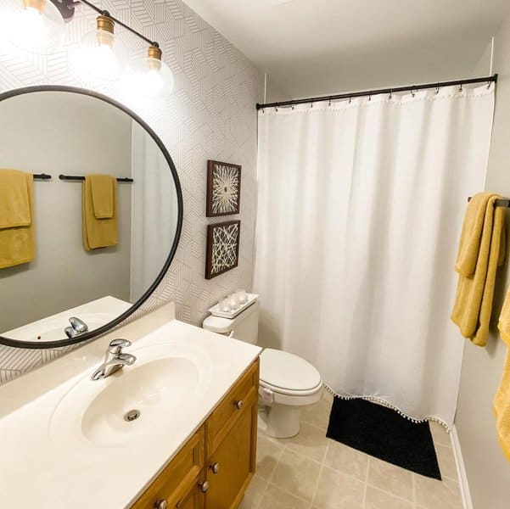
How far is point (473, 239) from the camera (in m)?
1.311
